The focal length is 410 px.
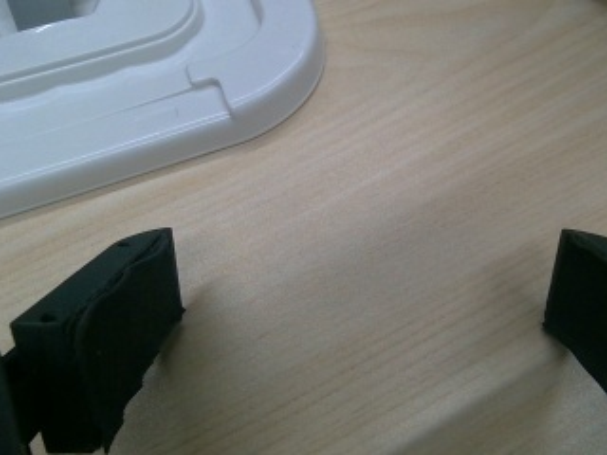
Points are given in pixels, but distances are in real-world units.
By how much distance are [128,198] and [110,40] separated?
5.3 cm

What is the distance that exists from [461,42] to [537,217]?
7.0cm

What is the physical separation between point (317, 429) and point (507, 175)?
0.085m

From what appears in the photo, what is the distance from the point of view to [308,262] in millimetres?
106

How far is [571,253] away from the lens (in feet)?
0.253

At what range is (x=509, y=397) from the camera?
0.290ft

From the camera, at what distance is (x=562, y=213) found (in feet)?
0.355

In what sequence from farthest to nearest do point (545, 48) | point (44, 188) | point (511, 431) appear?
point (545, 48) > point (44, 188) > point (511, 431)

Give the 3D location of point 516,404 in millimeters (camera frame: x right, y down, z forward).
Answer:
(47, 39, 88)

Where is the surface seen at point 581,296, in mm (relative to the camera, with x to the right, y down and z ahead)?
(54, 13, 76)

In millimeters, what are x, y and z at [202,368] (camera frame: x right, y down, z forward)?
(-23, 32, 95)

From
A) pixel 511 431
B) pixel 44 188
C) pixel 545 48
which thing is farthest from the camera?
pixel 545 48

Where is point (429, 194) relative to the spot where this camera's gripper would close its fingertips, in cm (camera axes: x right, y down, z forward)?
(1.9, -1.6, 0.1)

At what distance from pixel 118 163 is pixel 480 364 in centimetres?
10.6

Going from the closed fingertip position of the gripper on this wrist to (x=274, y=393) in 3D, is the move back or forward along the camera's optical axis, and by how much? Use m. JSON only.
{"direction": "back", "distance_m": 0.020}

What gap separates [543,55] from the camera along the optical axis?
135 millimetres

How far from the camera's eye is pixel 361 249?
107 mm

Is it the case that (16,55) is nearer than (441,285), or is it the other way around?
(441,285)

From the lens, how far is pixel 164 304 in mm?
83

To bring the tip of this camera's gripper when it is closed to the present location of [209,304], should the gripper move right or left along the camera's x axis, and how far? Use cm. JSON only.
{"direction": "left", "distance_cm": 3.9}

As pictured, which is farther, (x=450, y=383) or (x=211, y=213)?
(x=211, y=213)

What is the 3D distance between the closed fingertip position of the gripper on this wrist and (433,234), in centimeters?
1.9

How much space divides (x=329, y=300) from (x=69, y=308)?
0.057 meters

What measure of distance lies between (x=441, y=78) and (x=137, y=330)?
0.116 meters

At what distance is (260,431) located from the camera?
0.089 meters

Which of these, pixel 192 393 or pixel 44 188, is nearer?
pixel 192 393

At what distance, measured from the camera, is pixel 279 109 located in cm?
12.2
